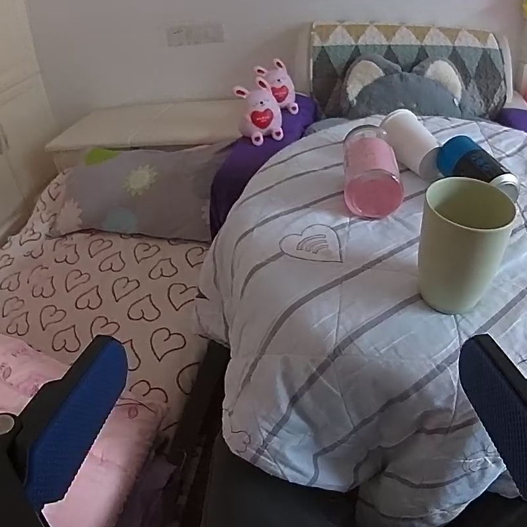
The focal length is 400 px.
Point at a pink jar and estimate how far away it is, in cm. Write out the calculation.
Position in the image: (373, 191)
Endpoints: (344, 171), (398, 171)
Apparent size = 398 - 344 = 54 px
True size ≈ 6.2 cm
Distance from the camera = focal length · true size / apparent size = 400 · 6.2 / 54 = 45.9 cm
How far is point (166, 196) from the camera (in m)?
1.175
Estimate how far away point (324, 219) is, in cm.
46.6
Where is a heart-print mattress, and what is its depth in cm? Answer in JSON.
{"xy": [46, 292], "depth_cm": 101.9}
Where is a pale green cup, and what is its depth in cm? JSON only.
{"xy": [453, 232], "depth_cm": 28.4}
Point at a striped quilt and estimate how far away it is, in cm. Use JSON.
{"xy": [344, 395], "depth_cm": 33.2}
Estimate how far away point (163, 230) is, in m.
1.180
